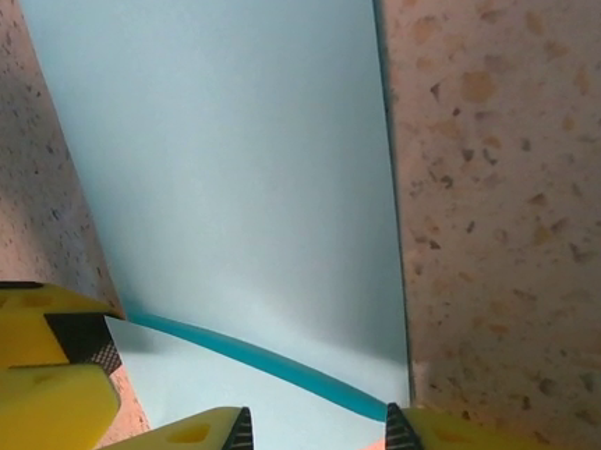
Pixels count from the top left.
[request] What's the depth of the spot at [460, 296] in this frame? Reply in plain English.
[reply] 8.1 centimetres or so.
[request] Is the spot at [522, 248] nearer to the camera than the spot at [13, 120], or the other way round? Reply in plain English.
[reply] The nearer one is the spot at [522, 248].
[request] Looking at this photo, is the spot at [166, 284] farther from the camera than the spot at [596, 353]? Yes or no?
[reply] Yes.
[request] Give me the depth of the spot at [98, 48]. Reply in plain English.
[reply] That's 13.1 centimetres.
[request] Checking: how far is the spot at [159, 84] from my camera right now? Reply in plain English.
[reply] Around 11.8 centimetres.
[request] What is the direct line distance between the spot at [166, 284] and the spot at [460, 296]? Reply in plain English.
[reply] roughly 8.9 centimetres
